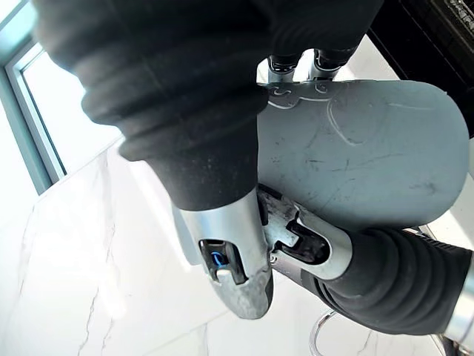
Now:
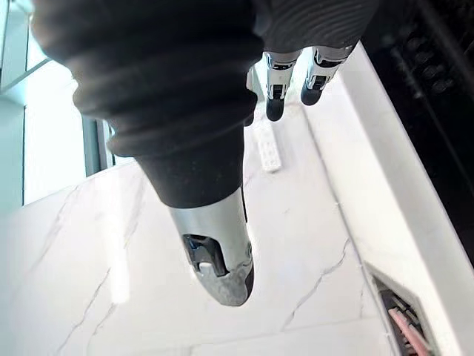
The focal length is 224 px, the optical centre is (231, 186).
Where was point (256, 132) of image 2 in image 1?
hidden
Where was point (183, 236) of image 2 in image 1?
on the gripper
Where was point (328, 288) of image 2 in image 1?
hidden
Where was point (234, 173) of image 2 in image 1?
on the gripper
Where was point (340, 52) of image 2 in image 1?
on the gripper
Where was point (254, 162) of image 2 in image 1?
hidden
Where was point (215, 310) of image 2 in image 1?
hidden
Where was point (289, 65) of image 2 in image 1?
on the gripper
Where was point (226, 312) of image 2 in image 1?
hidden
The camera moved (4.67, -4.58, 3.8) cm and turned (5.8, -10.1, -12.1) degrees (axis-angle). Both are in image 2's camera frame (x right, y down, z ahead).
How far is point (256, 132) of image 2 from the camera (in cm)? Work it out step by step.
In image 1: hidden, so can't triangulate
Estimated depth: about 88.0 cm
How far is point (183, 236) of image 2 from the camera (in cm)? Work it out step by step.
In image 1: it moves with the camera, so can't triangulate
Estimated depth: about 7.0 cm
